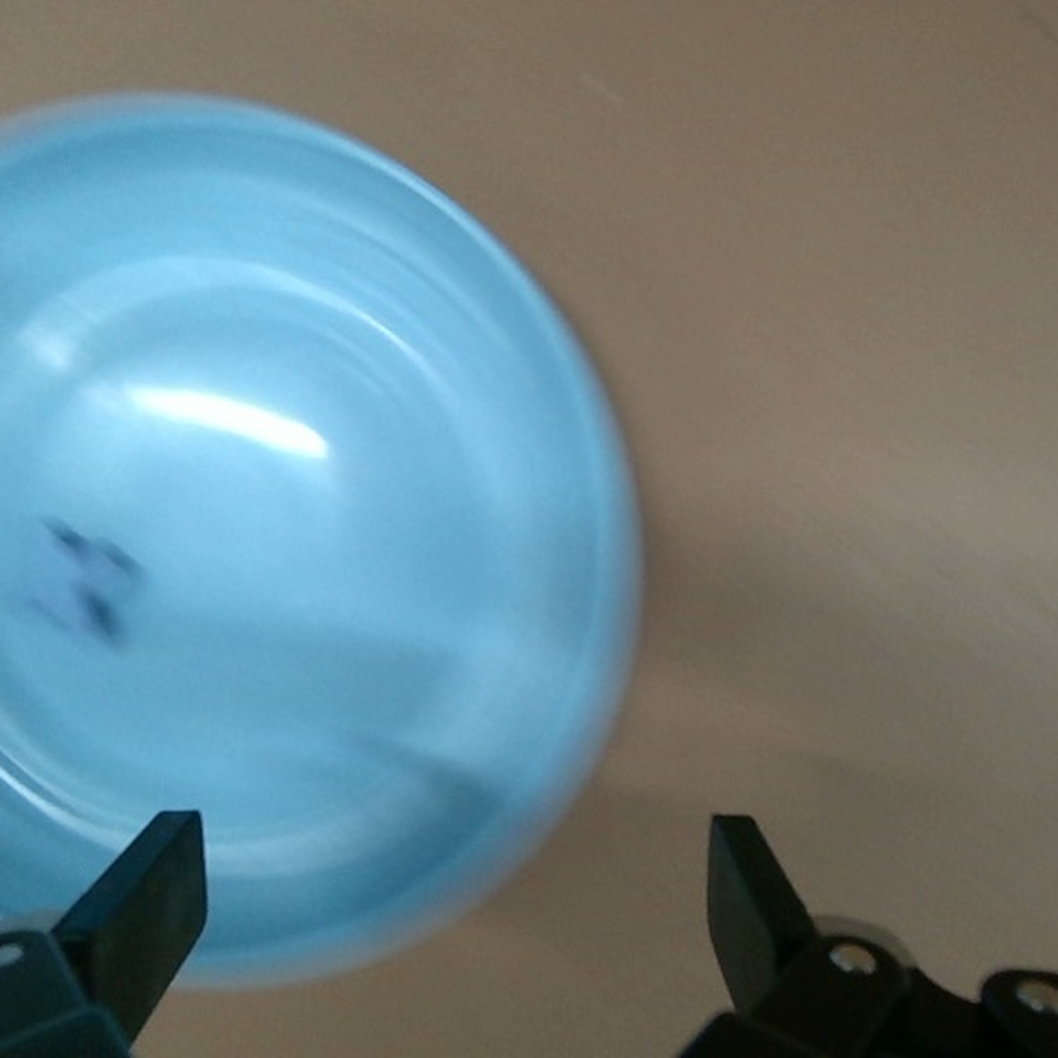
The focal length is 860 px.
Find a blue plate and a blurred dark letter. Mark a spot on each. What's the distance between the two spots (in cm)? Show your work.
Blue plate: pixel (459, 400), depth ≈ 20.8 cm
Blurred dark letter: pixel (82, 583), depth ≈ 21.0 cm
Difference across the image ≈ 10.3 cm
Depth difference = 21.0 - 20.8 = 0.2 cm
Total distance = √(difference across the image² + depth difference²) = √(10.3² + 0.2²) = 10.3 cm
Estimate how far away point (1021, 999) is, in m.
0.095
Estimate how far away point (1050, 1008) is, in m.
0.093
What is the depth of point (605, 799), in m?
0.224
